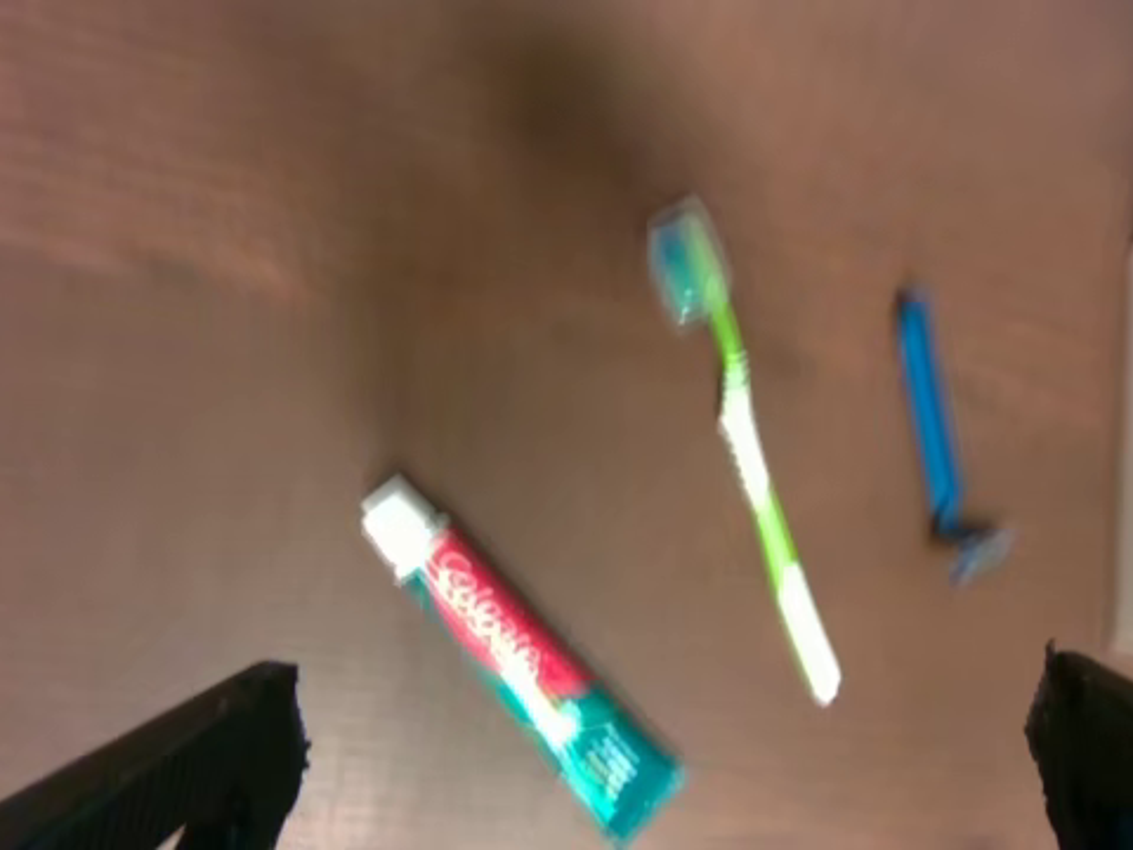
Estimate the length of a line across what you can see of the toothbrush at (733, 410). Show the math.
Real span ≈ 20.5 cm
Edges: (669, 208), (828, 705)
Span in the image = √((828 − 669)² + (705 − 208)²) = 522 px
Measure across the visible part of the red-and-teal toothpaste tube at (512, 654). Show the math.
Real span ≈ 2.6 cm
Edges: (486, 680), (544, 624)
Span in the image = √((544 − 486)² + (680 − 624)²) = 81 px
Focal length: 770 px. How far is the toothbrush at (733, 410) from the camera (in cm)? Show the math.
Distance = focal length × real span ÷ span in the image = 770 × 20.5 ÷ 522 = 30.2 cm
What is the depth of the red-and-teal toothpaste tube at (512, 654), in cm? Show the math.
Distance = focal length × real span ÷ span in the image = 770 × 2.6 ÷ 81 = 24.7 cm
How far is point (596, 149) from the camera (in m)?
0.296
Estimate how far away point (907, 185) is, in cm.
33.3
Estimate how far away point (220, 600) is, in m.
0.246
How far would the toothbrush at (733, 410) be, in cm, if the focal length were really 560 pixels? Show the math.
Distance = focal length × real span ÷ span in the image = 560 × 20.5 ÷ 522 = 22.0 cm
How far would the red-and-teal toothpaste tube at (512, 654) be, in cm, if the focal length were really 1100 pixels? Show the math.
Distance = focal length × real span ÷ span in the image = 1100 × 2.6 ÷ 81 = 35.3 cm
